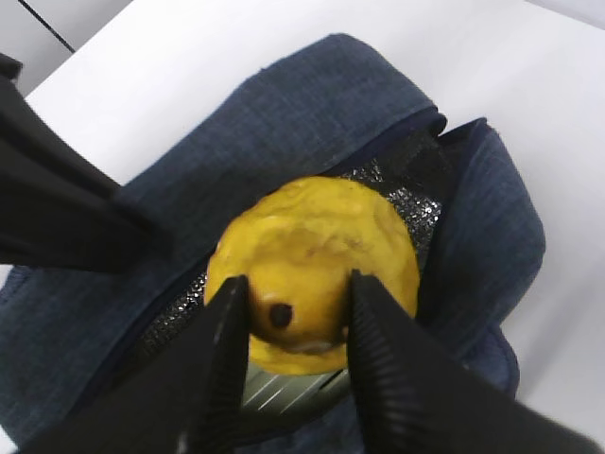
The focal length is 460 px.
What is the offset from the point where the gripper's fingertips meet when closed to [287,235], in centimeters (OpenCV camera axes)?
(-0.3, -1.9, 0.5)

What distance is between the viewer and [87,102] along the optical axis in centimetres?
51.8

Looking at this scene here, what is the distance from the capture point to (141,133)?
470 mm

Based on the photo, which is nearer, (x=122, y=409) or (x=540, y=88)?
(x=122, y=409)

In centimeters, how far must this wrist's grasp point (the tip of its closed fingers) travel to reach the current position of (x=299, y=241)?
1.7

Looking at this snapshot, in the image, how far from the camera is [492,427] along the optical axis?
6.0 cm

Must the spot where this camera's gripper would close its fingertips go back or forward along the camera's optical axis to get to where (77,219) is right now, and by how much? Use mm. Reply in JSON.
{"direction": "forward", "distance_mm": 32}

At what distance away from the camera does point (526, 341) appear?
11.33 inches

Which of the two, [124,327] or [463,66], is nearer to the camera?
[124,327]

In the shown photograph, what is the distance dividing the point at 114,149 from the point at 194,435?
0.458 metres

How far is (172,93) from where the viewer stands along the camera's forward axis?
47.9cm

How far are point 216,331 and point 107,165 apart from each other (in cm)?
42.4

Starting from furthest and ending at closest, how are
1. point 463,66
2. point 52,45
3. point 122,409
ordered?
point 52,45, point 463,66, point 122,409

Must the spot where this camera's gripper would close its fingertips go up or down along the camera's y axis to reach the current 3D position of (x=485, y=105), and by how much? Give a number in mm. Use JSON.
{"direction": "up", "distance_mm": 105}

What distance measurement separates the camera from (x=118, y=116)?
19.33 inches

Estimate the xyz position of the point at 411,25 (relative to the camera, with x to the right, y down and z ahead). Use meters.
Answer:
(0.095, -0.164, 0.414)

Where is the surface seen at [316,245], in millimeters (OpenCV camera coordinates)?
(3, 10, 125)

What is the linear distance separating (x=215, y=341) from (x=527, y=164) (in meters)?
0.303

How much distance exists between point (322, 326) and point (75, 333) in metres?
0.111

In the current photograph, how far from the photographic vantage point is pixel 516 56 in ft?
1.195

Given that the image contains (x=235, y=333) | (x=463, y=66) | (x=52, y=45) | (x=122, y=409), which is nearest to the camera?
(x=122, y=409)

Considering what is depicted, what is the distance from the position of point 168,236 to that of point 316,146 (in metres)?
0.064

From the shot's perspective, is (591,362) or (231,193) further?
(591,362)

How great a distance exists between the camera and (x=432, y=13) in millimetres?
411

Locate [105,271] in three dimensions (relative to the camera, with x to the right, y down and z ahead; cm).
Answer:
(-7.2, 2.2, 16.9)

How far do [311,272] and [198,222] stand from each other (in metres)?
0.069

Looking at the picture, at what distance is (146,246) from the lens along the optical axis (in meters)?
0.172
